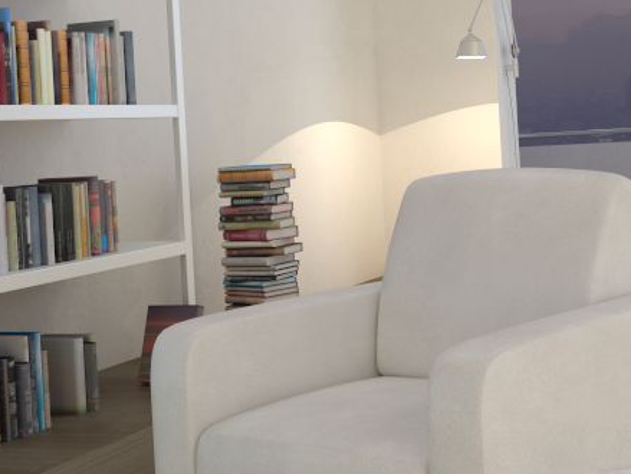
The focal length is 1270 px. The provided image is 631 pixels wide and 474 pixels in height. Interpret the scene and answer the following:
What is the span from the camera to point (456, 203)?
119 inches

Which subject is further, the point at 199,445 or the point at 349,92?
the point at 349,92

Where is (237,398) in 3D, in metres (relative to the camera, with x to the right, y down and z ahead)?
(-0.16, 0.35, 2.84)

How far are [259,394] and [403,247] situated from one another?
51cm

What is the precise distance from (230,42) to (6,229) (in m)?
2.16

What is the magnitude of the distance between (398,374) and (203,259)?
245 cm

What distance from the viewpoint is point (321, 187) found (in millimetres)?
6456

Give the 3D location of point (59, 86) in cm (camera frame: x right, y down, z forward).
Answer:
(-76, -46, 392)

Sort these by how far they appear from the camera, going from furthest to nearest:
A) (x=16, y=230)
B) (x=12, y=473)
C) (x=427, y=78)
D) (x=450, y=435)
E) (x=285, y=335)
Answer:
(x=427, y=78) > (x=16, y=230) > (x=12, y=473) > (x=285, y=335) > (x=450, y=435)

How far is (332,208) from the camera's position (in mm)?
6576

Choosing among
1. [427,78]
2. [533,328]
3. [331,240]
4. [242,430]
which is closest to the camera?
[533,328]

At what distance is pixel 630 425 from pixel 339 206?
13.8ft

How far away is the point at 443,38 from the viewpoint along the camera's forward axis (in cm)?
693

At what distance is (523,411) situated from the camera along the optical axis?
7.45ft

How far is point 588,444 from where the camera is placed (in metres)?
2.41

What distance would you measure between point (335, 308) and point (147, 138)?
7.18 ft

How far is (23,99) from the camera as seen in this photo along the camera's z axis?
147 inches

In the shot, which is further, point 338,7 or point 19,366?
point 338,7

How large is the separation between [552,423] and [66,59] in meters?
2.18

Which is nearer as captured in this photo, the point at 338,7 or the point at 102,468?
the point at 102,468

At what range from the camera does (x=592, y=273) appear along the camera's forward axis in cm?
271

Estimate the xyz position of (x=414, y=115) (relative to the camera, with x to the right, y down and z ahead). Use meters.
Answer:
(0.55, -0.67, 7.05)

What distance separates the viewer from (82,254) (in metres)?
4.02
